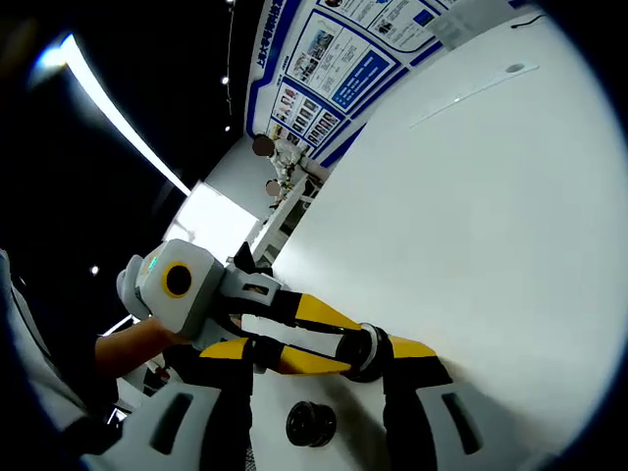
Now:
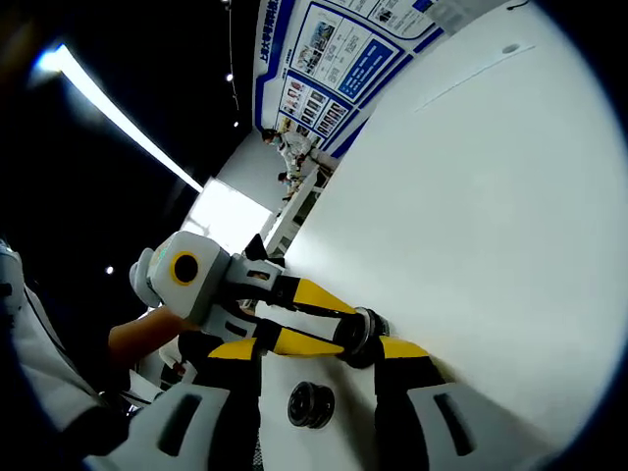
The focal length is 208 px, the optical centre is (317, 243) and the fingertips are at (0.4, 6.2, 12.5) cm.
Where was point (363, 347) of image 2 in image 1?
[372, 362]
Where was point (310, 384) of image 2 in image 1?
[310, 403]
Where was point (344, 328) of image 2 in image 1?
[348, 344]
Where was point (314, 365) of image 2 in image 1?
[313, 384]
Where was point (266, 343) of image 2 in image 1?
[265, 362]
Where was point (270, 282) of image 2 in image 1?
[269, 296]
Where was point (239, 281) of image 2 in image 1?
[235, 294]
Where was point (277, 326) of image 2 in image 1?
[278, 344]
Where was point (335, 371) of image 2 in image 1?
[336, 390]
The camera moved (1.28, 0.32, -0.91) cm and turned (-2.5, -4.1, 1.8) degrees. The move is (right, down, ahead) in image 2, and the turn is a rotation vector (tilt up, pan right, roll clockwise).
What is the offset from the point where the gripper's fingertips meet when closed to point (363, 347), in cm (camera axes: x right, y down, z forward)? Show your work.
Match in image 1: (372, 362)
Lens distortion: too large to triangulate
Depth by eye: about 11.7 cm
Right of the camera: about 2.9 cm
Down from the camera: about 6.6 cm
From the fingertips = (right, down, depth) - fingertips = (2.9, 6.6, 11.7) - (0.4, 6.2, 12.5) = (2.5, 0.4, -0.8) cm
Between the fingers? maybe
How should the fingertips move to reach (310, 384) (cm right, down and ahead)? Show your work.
Match in image 1: (310, 403)
Lens distortion: large, but it mostly cancels out here
Without the rotation = (310, 403) rotated by (2.5, 4.1, -1.8) degrees = (330, 389)
Disparity in x = 330 - 310 = 20 px
Pixels from centre = 330 - 317 = 13 px
Depth = (focal length * move right - pixels from centre * move ahead) / disparity = (208 * 1.28 - 13 * (-0.91)) / 20 = (266.24 - (-11.83)) / 20 = 278.07 / 20 = 13.9 cm
Right of the camera: about -0.6 cm
Down from the camera: about 11.3 cm
From the fingertips = (right, down, depth) - fingertips = (-0.6, 11.3, 13.9) - (0.4, 6.2, 12.5) = (-1.0, 5.1, 1.4) cm
Between the fingers? no
